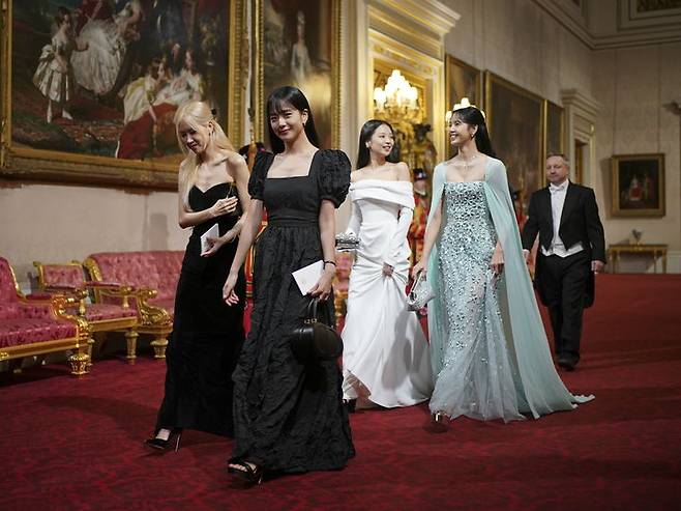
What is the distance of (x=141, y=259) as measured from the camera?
847cm

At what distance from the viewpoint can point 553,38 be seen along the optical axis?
22.6m

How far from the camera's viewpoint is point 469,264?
5223mm

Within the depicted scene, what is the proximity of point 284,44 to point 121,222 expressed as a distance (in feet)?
11.7

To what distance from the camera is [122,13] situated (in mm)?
8227

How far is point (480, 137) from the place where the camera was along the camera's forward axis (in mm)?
5285

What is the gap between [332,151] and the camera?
3879 millimetres

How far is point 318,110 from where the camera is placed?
37.1 ft

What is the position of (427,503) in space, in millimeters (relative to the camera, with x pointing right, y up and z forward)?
(355, -1004, 3404)

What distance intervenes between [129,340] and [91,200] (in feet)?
4.80

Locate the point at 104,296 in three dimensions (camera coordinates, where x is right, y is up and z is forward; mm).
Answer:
(-2216, -388, 7859)

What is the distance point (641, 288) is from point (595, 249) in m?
11.2

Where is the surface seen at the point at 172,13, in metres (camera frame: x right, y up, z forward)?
(-1.78, 2.56, 8.89)

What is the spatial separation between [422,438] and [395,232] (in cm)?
163

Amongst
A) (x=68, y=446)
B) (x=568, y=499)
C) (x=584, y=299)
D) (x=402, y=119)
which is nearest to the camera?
(x=568, y=499)

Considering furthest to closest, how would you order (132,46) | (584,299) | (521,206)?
(521,206) → (132,46) → (584,299)

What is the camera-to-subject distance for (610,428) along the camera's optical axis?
15.6 ft

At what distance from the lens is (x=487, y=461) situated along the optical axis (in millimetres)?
4055

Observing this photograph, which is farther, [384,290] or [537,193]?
[537,193]

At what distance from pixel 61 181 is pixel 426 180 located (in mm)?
7480

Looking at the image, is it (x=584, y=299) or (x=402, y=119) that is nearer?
(x=584, y=299)

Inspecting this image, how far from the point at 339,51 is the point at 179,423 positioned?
838 centimetres

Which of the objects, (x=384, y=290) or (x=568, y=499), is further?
(x=384, y=290)
